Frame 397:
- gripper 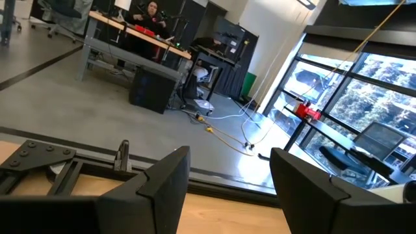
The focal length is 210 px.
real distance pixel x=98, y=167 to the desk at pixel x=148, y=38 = 2.44 m
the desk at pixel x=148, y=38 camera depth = 2.46 m
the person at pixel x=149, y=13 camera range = 2.84 m
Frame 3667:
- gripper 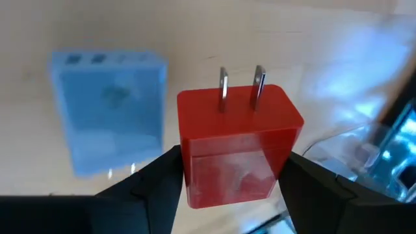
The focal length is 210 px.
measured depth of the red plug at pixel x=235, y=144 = 0.07 m
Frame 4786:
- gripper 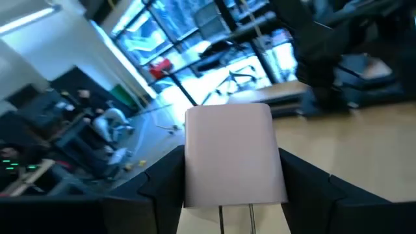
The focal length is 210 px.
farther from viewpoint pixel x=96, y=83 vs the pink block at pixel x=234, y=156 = pixel x=96, y=83
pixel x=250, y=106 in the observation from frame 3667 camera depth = 0.08 m
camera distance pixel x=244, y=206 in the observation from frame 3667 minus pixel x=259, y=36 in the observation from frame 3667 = 0.14 m
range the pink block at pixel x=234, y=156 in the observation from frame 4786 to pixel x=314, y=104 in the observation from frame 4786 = 0.46 m
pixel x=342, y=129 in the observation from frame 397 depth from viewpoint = 3.62 m
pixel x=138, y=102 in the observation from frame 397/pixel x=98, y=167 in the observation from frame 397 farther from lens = pixel x=138, y=102 in the observation from frame 397
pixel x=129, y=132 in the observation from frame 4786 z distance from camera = 4.49 m
